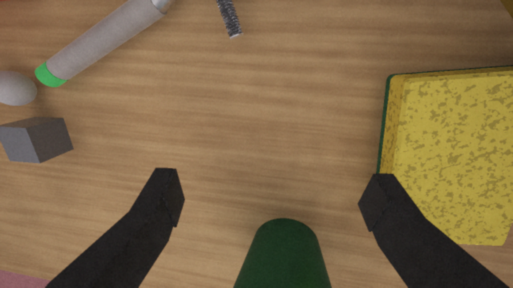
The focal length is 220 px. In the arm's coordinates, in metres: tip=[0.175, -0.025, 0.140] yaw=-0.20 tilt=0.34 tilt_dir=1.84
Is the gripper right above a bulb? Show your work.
Bulb: pixel (16, 89)
Going straight down, the gripper lands at: (281, 138)
Gap right in the picture ≈ -0.205 m
Gap up in the picture ≈ 0.030 m
Picture right, in the arm's axes = (cos(yaw), sin(yaw)) = (cos(-0.20), sin(-0.20)) = (0.980, -0.199)
Picture up, in the arm's axes = (-sin(yaw), cos(yaw)) = (0.199, 0.980)
Move = gap right × picture right + gap up × picture up = -0.205 × (0.980, -0.199) + 0.030 × (0.199, 0.980) = (-0.195, 0.070) m
New position = tip + move = (0.175, -0.025) + (-0.195, 0.070) = (-0.020, 0.045) m
Length of the move = √((-0.195)² + 0.070²) = 0.207 m
Lined up (within 0.02 m)? 0.207 ≥ 0.02, so no
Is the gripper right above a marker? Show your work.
Marker: pixel (101, 39)
Going straight down, the gripper lands at: (281, 138)
Gap right in the picture ≈ -0.125 m
Gap up in the picture ≈ 0.067 m
Picture right, in the arm's axes = (cos(yaw), sin(yaw)) = (cos(-0.20), sin(-0.20)) = (0.980, -0.199)
Picture up, in the arm's axes = (-sin(yaw), cos(yaw)) = (0.199, 0.980)
Move = gap right × picture right + gap up × picture up = -0.125 × (0.980, -0.199) + 0.067 × (0.199, 0.980) = (-0.109, 0.091) m
New position = tip + move = (0.175, -0.025) + (-0.109, 0.091) = (0.066, 0.066) m
Length of the move = √((-0.109)² + 0.091²) = 0.142 m
Lined up (within 0.02 m)? 0.142 ≥ 0.02, so no
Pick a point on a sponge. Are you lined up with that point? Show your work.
Sponge: pixel (453, 148)
Going straight down, the gripper lands at: (281, 138)
Gap right in the picture ≈ 0.099 m
Gap up in the picture ≈ 0.014 m, ignoring height (the point only appears below the landing spot because of the viewpoint)
Picture right, in the arm's axes = (cos(yaw), sin(yaw)) = (cos(-0.20), sin(-0.20)) = (0.980, -0.199)
Picture up, in the arm's axes = (-sin(yaw), cos(yaw)) = (0.199, 0.980)
Move = gap right × picture right + gap up × picture up = 0.099 × (0.980, -0.199) + 0.014 × (0.199, 0.980) = (0.100, -0.006) m
New position = tip + move = (0.175, -0.025) + (0.100, -0.006) = (0.275, -0.031) m
Length of the move = √(0.100² + (-0.006)²) = 0.100 m
Lined up (within 0.02 m)? 0.100 ≥ 0.02, so no
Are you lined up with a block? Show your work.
Block: pixel (35, 139)
Going straight down, the gripper lands at: (281, 138)
Gap right in the picture ≈ -0.194 m
Gap up in the picture ≈ -0.009 m
Picture right, in the arm's axes = (cos(yaw), sin(yaw)) = (cos(-0.20), sin(-0.20)) = (0.980, -0.199)
Picture up, in the arm's axes = (-sin(yaw), cos(yaw)) = (0.199, 0.980)
Move = gap right × picture right + gap up × picture up = -0.194 × (0.980, -0.199) + (-0.009) × (0.199, 0.980) = (-0.192, 0.030) m
New position = tip + move = (0.175, -0.025) + (-0.192, 0.030) = (-0.017, 0.005) m
Length of the move = √((-0.192)² + 0.030²) = 0.194 m
Lined up (within 0.02 m)? 0.194 ≥ 0.02, so no
